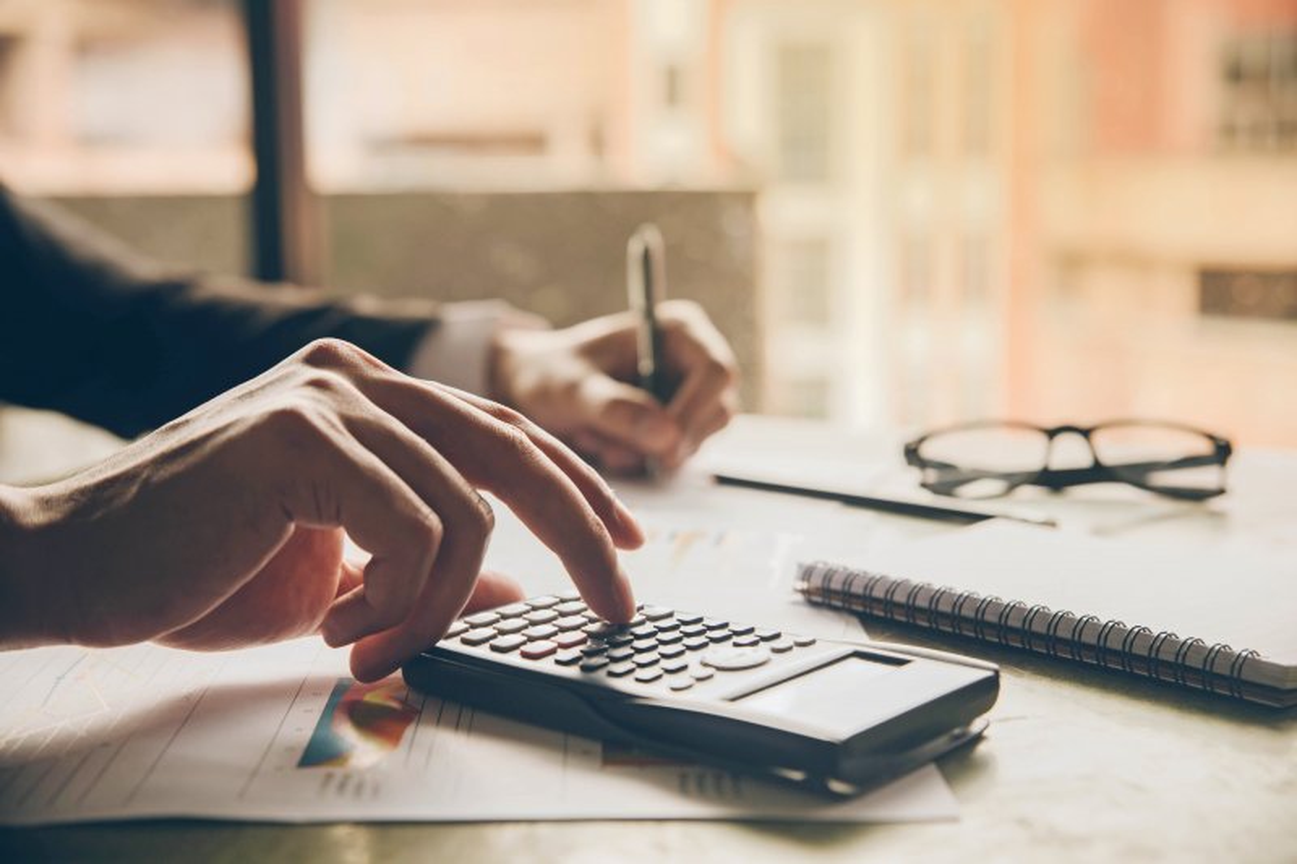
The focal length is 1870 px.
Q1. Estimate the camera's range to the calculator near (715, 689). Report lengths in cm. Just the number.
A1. 47.1

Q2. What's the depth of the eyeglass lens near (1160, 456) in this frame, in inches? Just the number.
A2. 31.0

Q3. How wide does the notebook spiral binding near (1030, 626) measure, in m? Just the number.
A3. 0.012

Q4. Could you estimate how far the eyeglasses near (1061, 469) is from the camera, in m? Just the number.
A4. 0.758

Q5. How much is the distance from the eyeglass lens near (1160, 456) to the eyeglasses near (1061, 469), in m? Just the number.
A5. 0.056

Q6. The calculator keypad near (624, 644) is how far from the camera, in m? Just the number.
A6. 0.500

